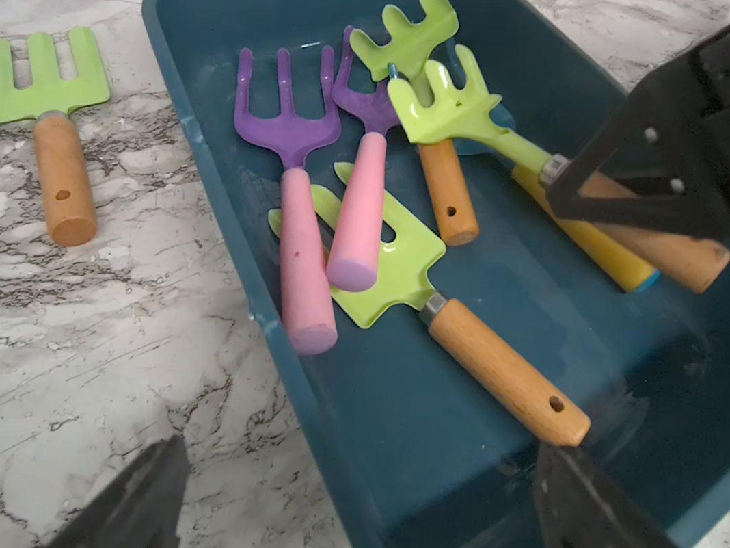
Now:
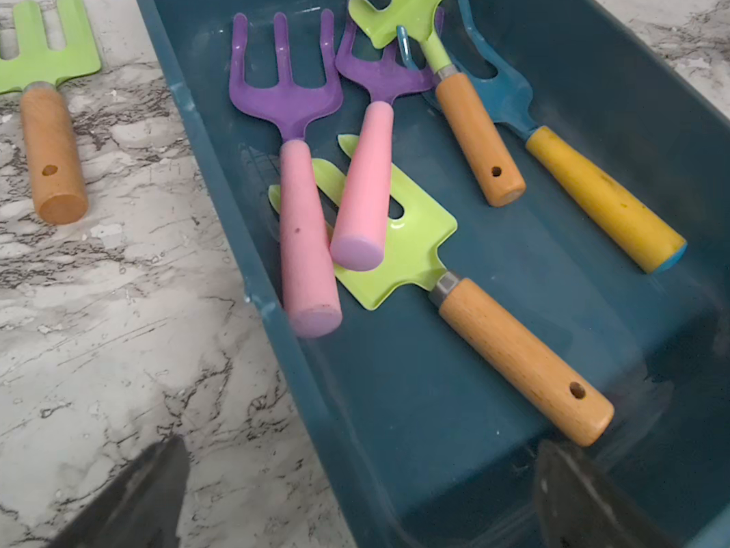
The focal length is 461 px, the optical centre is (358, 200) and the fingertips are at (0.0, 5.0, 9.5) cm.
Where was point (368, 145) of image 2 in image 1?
[363, 173]
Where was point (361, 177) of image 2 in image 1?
[356, 203]
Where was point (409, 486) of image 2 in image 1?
[399, 498]
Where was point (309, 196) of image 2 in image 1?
[308, 221]
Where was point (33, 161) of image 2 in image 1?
[47, 186]
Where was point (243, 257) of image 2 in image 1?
[247, 277]
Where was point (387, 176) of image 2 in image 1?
[380, 202]
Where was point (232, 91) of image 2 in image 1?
[237, 121]
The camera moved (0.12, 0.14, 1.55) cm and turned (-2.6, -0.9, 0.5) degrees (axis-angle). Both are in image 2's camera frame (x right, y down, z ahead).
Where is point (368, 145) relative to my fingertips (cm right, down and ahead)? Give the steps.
In image 1: (363, 173)
Lens distortion: small
Corrected for the turn = (363, 173) rotated by (2.6, 0.9, -0.5) degrees = (370, 152)
Parallax in y = 152 − 145 = 7 px, too small to triangulate
Depth ≈ 23.8 cm
Right of the camera ≈ 0.5 cm
Down from the camera ≈ -2.6 cm
From the fingertips = (right, down, depth) − fingertips = (0.5, -2.6, 23.8) − (0.0, 5.0, 9.5) = (0.5, -7.6, 14.3) cm
Between the fingers? no
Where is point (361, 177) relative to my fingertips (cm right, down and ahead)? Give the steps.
In image 1: (356, 203)
Lens distortion: small
Corrected for the turn = (356, 203) rotated by (2.6, 0.9, -0.5) degrees = (363, 182)
Parallax in y = 182 − 177 = 5 px, too small to triangulate
Depth ≈ 22.3 cm
Right of the camera = (x − centre x) × depth / focal length = (361 − 358) × 22.3 / 461 = 0.1 cm
Down from the camera = (y − centre y) × depth / focal length = (177 − 200) × 22.3 / 461 = -1.1 cm
From the fingertips = (right, down, depth) − fingertips = (0.1, -1.1, 22.3) − (0.0, 5.0, 9.5) = (0.1, -6.1, 12.8) cm
Between the fingers? no
